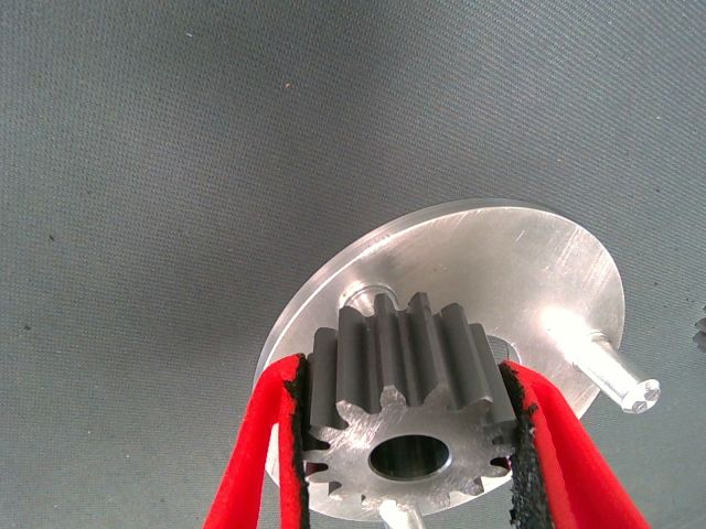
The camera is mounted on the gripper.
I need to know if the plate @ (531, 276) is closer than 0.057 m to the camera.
No
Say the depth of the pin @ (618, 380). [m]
0.132
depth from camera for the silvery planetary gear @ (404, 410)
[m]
0.075
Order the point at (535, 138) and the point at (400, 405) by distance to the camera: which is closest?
point at (400, 405)
